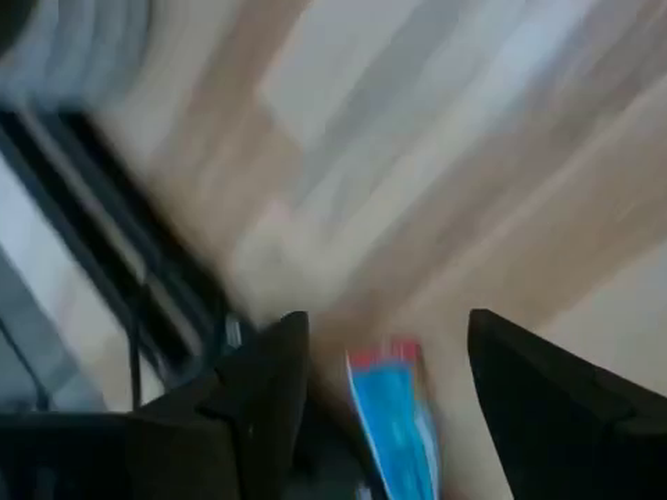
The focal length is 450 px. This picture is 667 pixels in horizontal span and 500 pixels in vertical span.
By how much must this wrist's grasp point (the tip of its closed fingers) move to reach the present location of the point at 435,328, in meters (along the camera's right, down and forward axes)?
(0.033, 0.017, 0.099)

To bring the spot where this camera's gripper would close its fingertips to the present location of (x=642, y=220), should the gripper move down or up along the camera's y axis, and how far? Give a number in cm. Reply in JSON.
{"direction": "up", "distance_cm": 3.1}

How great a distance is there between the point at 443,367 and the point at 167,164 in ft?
0.635

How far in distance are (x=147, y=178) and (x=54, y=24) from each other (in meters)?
0.092

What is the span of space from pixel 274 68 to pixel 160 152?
0.309ft

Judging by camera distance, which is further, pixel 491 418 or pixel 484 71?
pixel 484 71

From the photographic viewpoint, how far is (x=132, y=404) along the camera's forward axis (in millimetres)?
300

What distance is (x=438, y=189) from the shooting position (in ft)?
0.637

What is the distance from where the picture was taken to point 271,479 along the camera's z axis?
0.075 meters

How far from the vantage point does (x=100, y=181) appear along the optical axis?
11.21 inches

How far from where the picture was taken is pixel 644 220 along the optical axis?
0.159 meters

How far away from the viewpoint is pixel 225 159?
24.8cm

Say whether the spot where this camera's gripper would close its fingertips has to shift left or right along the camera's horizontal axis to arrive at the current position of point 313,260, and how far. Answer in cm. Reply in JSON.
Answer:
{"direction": "left", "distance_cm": 2.5}

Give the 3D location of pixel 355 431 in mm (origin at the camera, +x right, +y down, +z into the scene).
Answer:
(12, 97, 238)

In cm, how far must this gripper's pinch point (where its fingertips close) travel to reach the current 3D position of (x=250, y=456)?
5.2

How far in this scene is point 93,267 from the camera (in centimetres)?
29.2

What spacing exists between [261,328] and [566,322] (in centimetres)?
15.9

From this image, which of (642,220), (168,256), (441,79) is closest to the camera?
(642,220)

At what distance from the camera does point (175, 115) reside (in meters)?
0.259

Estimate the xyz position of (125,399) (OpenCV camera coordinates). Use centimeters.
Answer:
(-13.9, 10.0, 30.4)

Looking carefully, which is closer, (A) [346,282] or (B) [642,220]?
(B) [642,220]

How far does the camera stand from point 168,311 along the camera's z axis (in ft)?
0.883

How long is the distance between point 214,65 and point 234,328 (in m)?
0.143

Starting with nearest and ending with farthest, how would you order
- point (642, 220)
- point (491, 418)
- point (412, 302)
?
point (491, 418)
point (642, 220)
point (412, 302)

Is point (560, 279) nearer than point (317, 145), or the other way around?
point (560, 279)

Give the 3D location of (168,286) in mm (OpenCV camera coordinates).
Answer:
(-97, 22, 270)

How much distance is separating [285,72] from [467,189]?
105 mm
